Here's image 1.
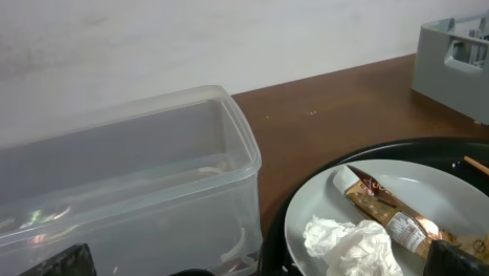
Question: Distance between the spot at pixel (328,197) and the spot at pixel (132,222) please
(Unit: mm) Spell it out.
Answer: One hundred ninety-six millimetres

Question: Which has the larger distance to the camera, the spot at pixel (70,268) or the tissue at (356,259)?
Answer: The tissue at (356,259)

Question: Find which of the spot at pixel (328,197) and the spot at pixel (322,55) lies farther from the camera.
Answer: The spot at pixel (322,55)

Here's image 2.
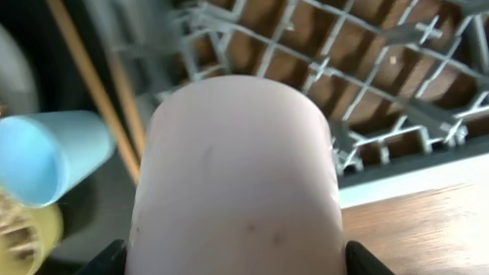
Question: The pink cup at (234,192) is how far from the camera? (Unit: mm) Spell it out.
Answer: Seventy-two millimetres

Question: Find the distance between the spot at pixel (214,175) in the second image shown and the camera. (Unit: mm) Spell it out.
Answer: Seventy-four millimetres

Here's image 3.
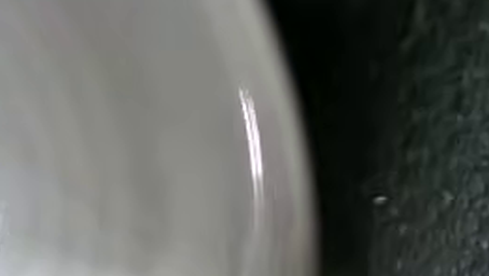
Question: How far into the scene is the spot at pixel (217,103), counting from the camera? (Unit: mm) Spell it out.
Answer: Ninety-six millimetres

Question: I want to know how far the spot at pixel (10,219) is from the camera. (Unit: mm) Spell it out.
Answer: One hundred eighteen millimetres

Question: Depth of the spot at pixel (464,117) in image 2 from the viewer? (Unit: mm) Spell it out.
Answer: Two hundred forty-eight millimetres

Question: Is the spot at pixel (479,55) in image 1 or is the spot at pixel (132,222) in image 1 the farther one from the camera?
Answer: The spot at pixel (479,55) in image 1

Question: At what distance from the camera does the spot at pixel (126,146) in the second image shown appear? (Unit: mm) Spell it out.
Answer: Three hundred eleven millimetres

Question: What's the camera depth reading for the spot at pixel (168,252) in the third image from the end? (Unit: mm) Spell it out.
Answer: Two hundred sixty-two millimetres

